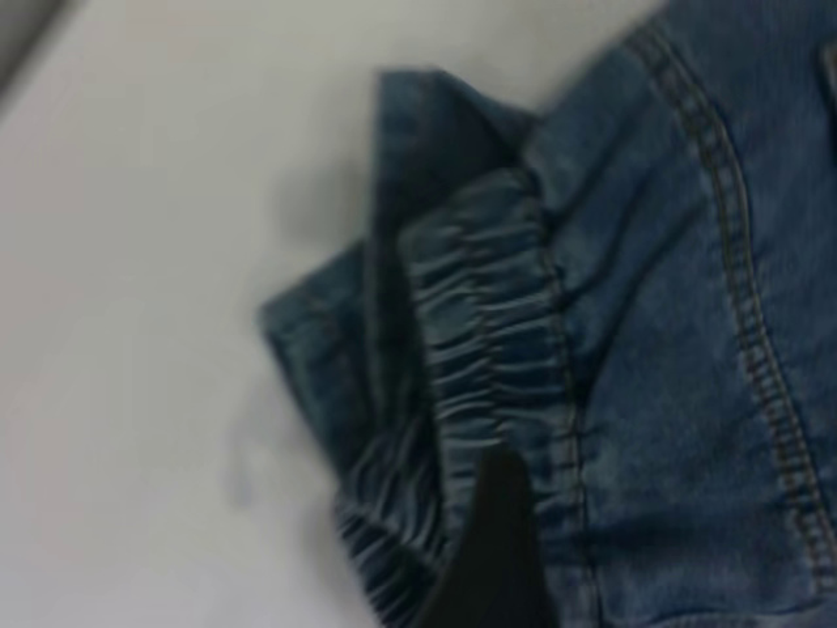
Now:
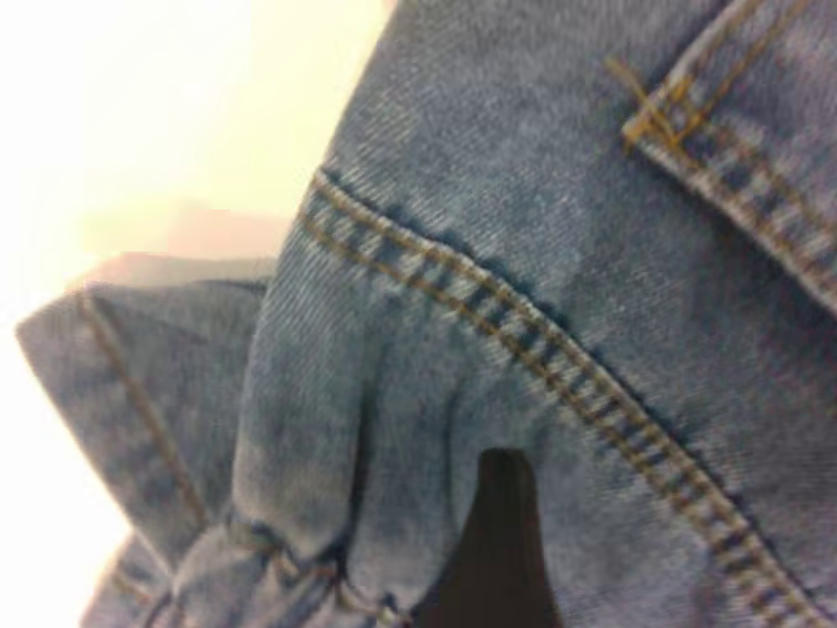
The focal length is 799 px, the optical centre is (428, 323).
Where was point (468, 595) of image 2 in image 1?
on the gripper
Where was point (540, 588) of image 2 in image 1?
on the gripper
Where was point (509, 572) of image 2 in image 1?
on the gripper
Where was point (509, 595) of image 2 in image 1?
on the gripper
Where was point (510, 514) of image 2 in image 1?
on the gripper
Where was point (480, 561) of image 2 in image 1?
on the gripper
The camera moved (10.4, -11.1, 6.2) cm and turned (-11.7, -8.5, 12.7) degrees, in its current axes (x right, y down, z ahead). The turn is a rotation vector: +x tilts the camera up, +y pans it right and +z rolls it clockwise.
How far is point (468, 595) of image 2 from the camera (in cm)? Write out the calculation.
In image 1: it moves with the camera, so can't triangulate
Depth ≈ 8.7 cm
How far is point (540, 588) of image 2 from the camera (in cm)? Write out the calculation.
In image 1: it moves with the camera, so can't triangulate
Depth ≈ 8.9 cm
